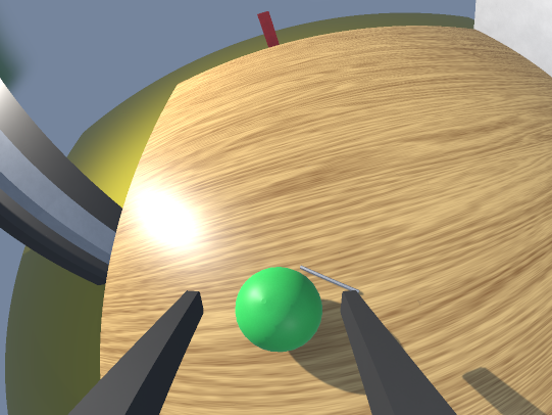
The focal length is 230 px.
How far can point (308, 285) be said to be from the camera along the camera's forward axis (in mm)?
156

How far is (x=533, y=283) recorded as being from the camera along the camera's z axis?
120 millimetres

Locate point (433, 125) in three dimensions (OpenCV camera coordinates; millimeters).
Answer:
(222, -120, 267)

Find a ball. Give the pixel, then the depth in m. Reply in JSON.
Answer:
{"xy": [279, 309], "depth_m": 0.137}

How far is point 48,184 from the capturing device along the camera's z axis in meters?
0.707

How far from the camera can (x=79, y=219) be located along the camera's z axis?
864mm

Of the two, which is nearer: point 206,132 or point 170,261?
point 170,261

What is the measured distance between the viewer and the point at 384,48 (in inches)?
17.61

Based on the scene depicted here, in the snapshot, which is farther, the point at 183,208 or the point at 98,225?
the point at 98,225

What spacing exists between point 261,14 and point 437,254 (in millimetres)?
1967

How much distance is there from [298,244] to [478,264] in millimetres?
184

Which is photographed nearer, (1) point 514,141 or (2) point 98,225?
(1) point 514,141

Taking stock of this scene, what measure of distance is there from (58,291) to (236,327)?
227.2cm

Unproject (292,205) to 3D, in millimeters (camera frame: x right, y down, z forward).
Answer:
(18, -2, 259)

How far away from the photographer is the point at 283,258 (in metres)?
0.227

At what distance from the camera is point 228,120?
16.14 inches

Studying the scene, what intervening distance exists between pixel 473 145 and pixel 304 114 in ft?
0.852

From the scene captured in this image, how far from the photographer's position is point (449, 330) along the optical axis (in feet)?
0.456
